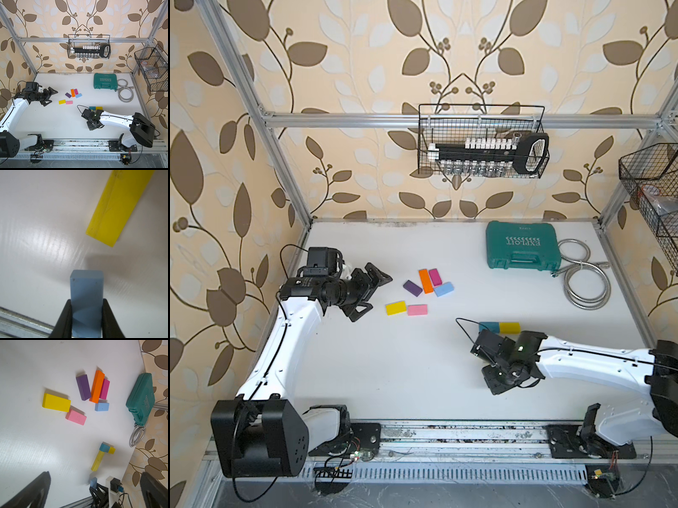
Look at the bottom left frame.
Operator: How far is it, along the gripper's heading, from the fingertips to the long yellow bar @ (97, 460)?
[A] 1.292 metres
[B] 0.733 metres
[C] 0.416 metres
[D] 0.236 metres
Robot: D
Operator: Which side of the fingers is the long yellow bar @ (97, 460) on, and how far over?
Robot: 0.011 metres right.
